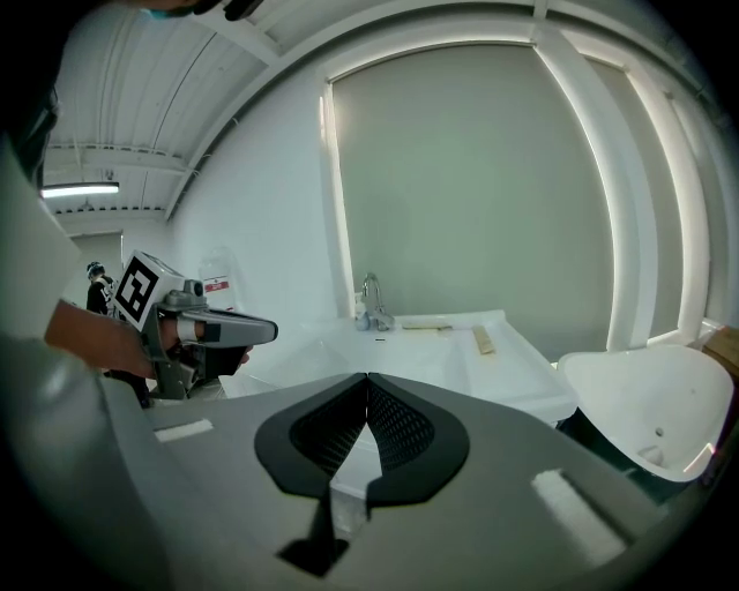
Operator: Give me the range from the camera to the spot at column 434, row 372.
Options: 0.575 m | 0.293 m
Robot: 0.575 m
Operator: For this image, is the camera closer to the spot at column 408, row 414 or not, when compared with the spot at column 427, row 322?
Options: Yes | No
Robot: Yes
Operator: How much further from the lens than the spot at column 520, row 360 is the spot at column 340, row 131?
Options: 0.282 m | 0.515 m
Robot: 0.515 m
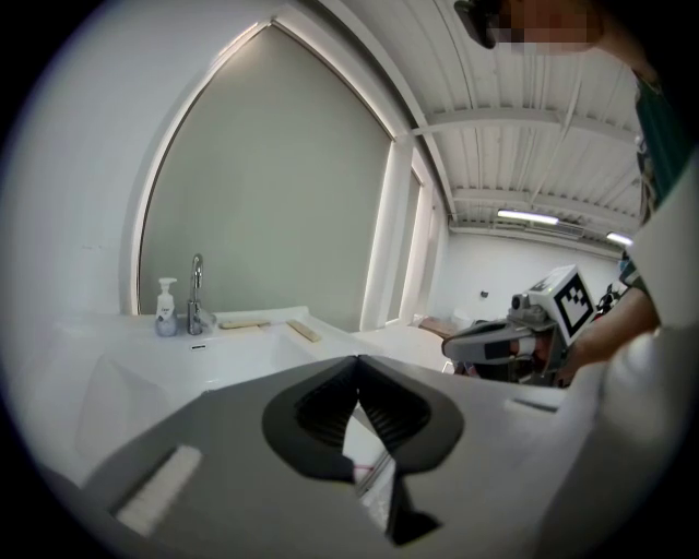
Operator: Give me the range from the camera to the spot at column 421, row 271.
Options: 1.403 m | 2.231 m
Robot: 2.231 m
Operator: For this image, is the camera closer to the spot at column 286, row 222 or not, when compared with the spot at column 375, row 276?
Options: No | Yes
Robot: Yes
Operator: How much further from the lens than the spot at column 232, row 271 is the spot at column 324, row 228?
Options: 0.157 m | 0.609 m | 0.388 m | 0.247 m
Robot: 0.388 m
